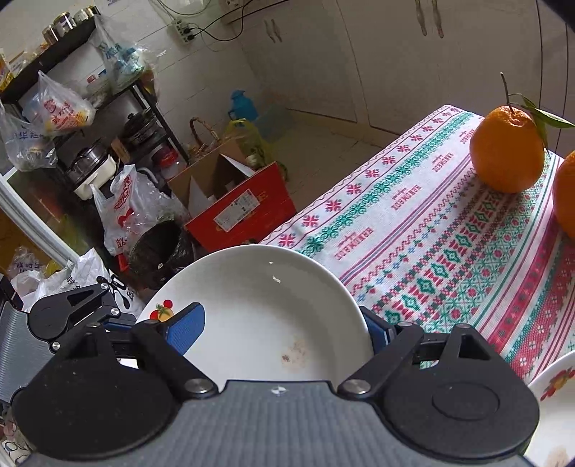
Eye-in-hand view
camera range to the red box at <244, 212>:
76 cm
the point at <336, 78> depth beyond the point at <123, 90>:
19 cm
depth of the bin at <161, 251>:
93 cm
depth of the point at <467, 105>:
64 cm
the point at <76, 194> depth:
97 cm
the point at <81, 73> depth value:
89 cm
